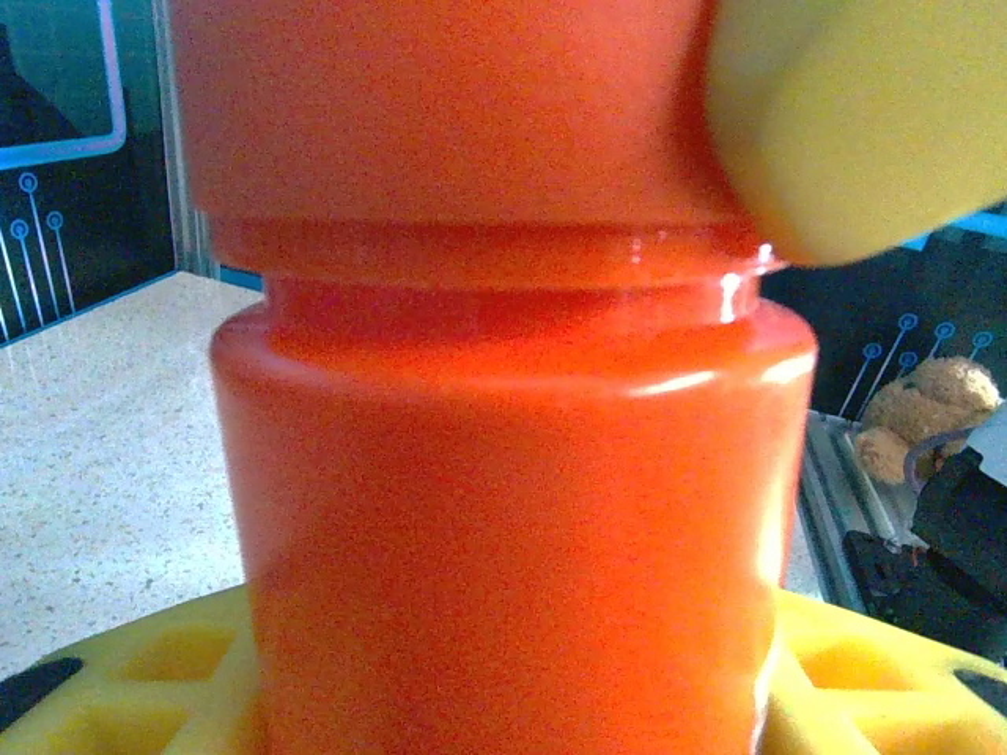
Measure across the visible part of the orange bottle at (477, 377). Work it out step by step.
Real size ≈ 4.9 cm
Edges: (216, 377), (809, 377)
Size in the image = 809 − 216 = 593 px
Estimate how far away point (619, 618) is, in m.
0.047
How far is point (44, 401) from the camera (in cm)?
48.0
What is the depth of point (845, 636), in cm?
6.7
